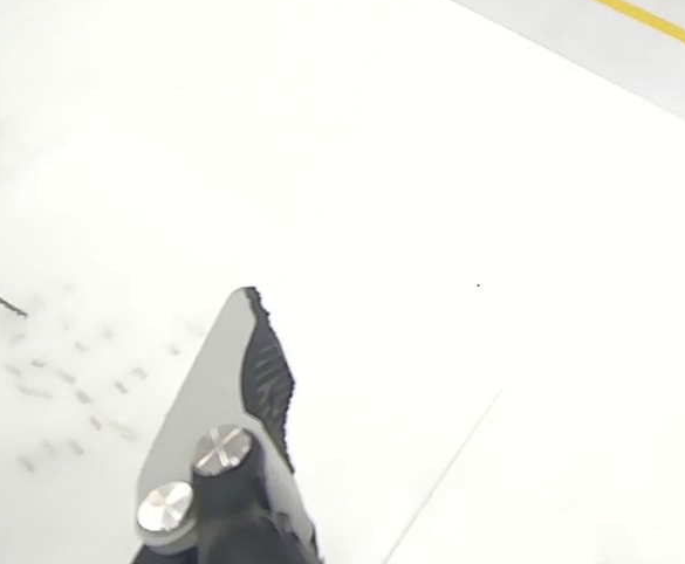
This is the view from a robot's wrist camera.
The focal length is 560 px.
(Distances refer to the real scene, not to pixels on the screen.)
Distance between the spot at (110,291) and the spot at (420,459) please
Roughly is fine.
0.19 meters
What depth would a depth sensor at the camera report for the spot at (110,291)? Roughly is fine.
0.33 meters
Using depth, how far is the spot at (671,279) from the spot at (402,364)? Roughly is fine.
0.18 meters
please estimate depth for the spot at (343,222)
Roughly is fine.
0.35 meters
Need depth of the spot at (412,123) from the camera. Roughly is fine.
0.39 meters
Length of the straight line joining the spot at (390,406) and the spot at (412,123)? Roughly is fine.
0.21 meters
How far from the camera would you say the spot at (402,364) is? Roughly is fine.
0.30 meters
